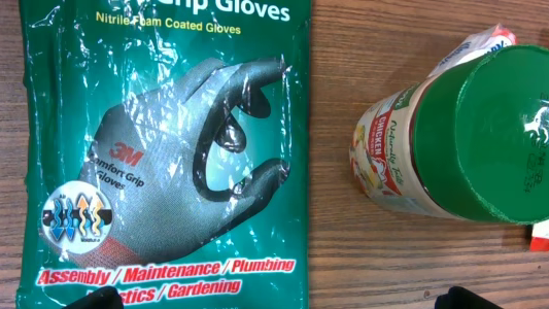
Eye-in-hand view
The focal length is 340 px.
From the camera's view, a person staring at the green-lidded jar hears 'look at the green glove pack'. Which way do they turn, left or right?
left

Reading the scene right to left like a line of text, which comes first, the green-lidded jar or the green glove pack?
the green-lidded jar

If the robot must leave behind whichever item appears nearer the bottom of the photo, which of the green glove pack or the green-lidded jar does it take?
the green glove pack

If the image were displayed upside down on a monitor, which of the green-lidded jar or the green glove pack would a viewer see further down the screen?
the green glove pack

